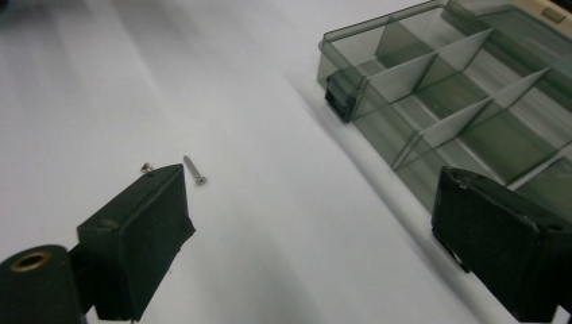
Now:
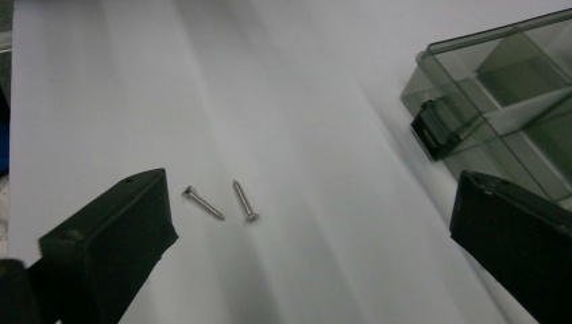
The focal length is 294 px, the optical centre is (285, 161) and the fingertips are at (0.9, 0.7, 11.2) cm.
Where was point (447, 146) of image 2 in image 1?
[348, 107]
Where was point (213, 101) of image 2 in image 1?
[163, 96]
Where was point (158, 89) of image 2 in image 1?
[116, 92]
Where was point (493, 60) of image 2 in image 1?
[383, 45]
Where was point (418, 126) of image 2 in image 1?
[330, 98]
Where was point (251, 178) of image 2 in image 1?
[197, 152]
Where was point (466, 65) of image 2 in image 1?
[366, 50]
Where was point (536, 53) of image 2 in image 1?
[414, 39]
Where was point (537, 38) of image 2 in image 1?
[411, 26]
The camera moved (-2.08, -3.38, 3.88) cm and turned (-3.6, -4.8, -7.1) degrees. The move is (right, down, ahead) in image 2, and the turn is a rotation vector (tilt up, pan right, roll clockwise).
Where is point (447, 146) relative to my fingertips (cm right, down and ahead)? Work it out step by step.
Match in image 1: (348, 107)
Lens distortion: small
Without the rotation = (348, 107) rotated by (3.6, 4.8, 7.1) degrees = (383, 96)
Shift in x = 383 − 447 = -64 px
Pixels from centre = 383 − 285 = 98 px
Depth = (focal length × move right − pixels from centre × move ahead) ÷ shift = (294 × (-2.08) − 98 × 3.88) ÷ (-64) = (-611.52 − 380.24) ÷ (-64) = -991.76 ÷ (-64) = 15.5 cm
Right of the camera = (x − centre x) × depth ÷ focal length = (447 − 285) × 15.5 ÷ 294 = 8.5 cm
Down from the camera = (y − centre y) × depth ÷ focal length = (146 − 161) × 15.5 ÷ 294 = -0.8 cm
From the fingertips = (right, down, depth) − fingertips = (8.5, -0.8, 15.5) − (0.9, 0.7, 11.2) = (7.6, -1.5, 4.3) cm
Is that point where the fingertips would close? no
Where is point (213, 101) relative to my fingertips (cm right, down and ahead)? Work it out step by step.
Match in image 1: (163, 96)
Lens distortion: small
Without the rotation = (163, 96) rotated by (3.6, 4.8, 7.1) degrees = (199, 66)
Shift in y = 66 − 101 = -35 px
Pixels from centre = 66 − 161 = -95 px
Depth = (focal length × move down − pixels from centre × move ahead) ÷ shift = (294 × (-3.38) − (-95) × 3.88) ÷ (-35) = (-993.72 − (-368.6)) ÷ (-35) = -625.12 ÷ (-35) = 17.9 cm
Right of the camera = (x − centre x) × depth ÷ focal length = (213 − 285) × 17.9 ÷ 294 = -4.4 cm
Down from the camera = (y − centre y) × depth ÷ focal length = (101 − 161) × 17.9 ÷ 294 = -3.7 cm
From the fingertips = (right, down, depth) − fingertips = (-4.4, -3.7, 17.9) − (0.9, 0.7, 11.2) = (-5.3, -4.4, 6.7) cm
Is that point where the fingertips would close? no
